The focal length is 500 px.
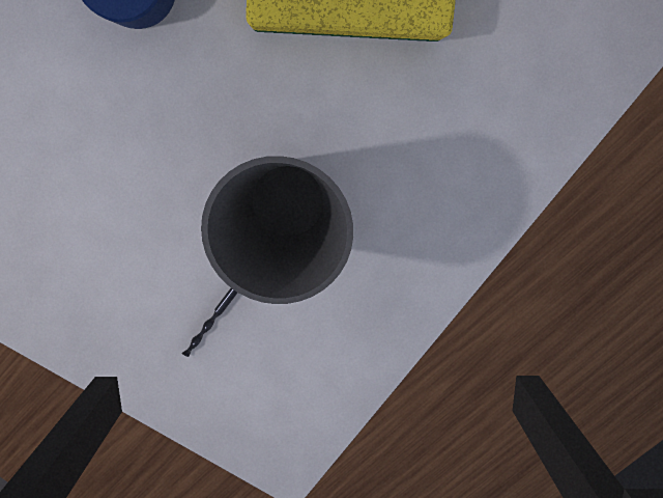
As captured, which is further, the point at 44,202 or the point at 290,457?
the point at 290,457

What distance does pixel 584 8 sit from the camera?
28.7cm

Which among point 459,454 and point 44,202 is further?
point 459,454

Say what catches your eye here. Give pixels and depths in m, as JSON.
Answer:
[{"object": "cup", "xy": [277, 229], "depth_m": 0.313}]

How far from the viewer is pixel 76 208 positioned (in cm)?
31.1

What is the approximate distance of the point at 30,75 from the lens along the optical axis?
289 mm

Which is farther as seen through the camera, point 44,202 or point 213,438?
point 213,438

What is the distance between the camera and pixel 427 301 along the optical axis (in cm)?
33.3

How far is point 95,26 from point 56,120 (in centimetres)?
6.0

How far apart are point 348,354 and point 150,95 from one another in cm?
20.5

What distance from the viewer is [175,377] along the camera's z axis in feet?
1.128

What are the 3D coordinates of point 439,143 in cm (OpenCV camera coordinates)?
(6.5, -6.3, 30.5)

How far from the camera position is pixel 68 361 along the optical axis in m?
0.339

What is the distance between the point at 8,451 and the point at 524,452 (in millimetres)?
372

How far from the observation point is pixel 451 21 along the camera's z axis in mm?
264

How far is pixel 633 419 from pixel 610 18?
26.8cm

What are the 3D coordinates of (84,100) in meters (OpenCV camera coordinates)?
(-0.145, -0.087, 0.293)

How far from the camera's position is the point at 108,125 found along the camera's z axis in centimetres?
29.8
